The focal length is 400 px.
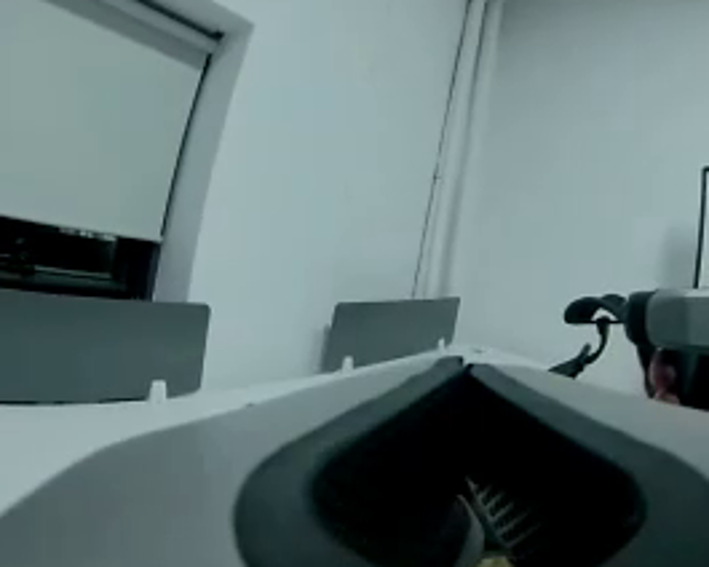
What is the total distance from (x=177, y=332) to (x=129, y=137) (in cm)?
55.5

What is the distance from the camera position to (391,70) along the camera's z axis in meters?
1.49

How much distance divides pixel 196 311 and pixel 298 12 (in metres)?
0.94

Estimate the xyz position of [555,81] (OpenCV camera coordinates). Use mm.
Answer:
(1051, -1057, 1781)

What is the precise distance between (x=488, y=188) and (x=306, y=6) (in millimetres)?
1347

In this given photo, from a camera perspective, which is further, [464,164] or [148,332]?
[464,164]

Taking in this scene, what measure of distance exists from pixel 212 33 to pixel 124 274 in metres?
0.80

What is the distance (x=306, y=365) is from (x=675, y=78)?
210.4cm

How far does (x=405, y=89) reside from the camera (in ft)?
5.15

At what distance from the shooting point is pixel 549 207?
72.50 inches

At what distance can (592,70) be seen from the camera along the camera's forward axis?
5.388 feet

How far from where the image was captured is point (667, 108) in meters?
1.42

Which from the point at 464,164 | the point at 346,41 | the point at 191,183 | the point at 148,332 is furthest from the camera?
the point at 464,164

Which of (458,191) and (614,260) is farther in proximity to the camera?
(458,191)

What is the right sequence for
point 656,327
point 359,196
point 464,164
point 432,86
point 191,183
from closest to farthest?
point 656,327 < point 191,183 < point 359,196 < point 432,86 < point 464,164

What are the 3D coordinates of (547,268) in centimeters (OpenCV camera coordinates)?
(93.8, -4.0, 186.6)

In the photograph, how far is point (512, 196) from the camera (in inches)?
77.43

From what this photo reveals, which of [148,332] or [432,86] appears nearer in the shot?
[148,332]

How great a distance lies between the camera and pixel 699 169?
1356 mm

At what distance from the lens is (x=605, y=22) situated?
1.56 m

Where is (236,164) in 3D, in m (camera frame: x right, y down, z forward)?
(-0.345, -0.324, 1.139)

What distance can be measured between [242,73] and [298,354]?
36.57 inches

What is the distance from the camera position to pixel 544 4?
1.79 metres
